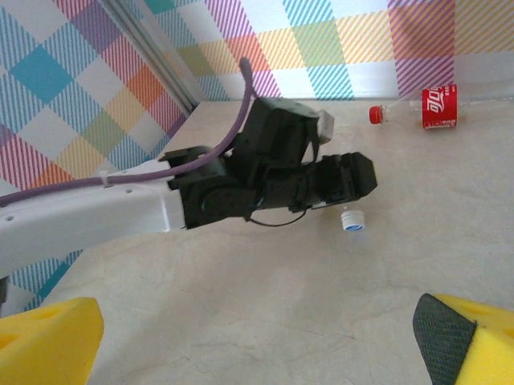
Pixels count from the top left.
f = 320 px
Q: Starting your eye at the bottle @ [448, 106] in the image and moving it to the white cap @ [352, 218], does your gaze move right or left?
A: left
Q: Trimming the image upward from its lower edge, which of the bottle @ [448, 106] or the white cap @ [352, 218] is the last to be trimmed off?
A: the bottle
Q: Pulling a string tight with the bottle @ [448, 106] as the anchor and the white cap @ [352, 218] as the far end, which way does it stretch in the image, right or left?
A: left
